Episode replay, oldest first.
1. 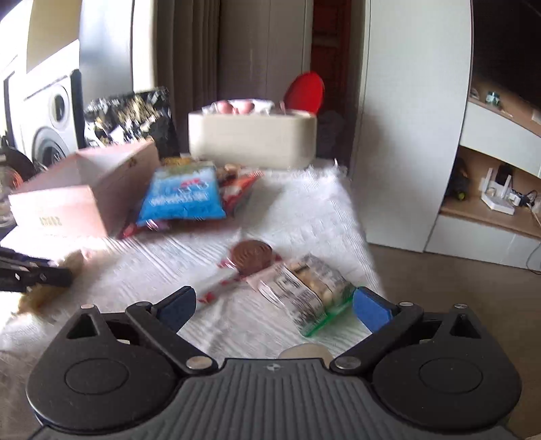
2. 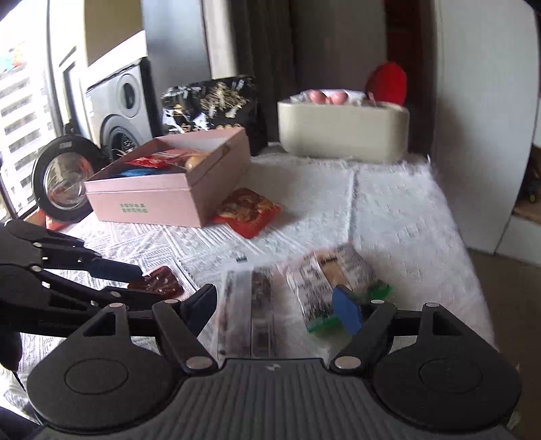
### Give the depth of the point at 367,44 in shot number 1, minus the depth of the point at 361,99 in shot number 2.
12.1in

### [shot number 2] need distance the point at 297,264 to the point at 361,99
~13.8in

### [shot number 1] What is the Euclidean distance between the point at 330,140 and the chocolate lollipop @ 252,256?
~37.7in

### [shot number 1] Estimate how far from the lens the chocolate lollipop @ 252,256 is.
~8.8in

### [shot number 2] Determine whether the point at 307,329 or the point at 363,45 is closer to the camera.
the point at 307,329

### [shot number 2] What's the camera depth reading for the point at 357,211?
~11.3in

